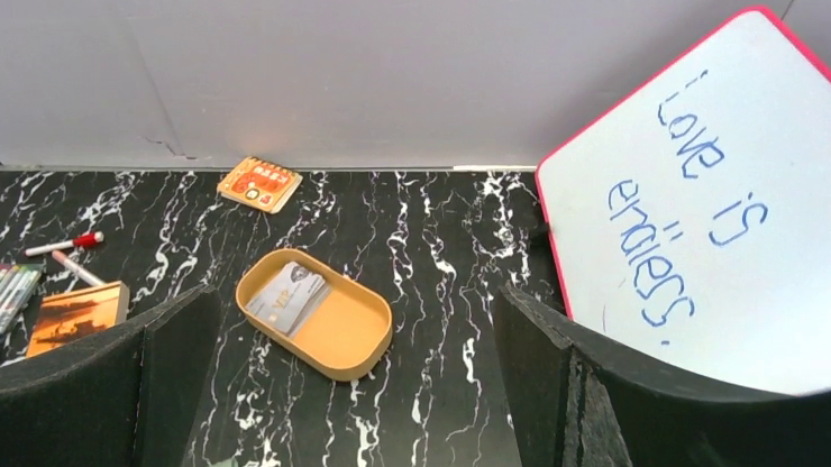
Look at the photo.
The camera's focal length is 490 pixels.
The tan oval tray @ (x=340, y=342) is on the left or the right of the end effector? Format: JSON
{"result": "left"}
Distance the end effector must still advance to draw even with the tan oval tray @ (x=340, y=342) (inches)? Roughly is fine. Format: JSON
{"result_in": 7}
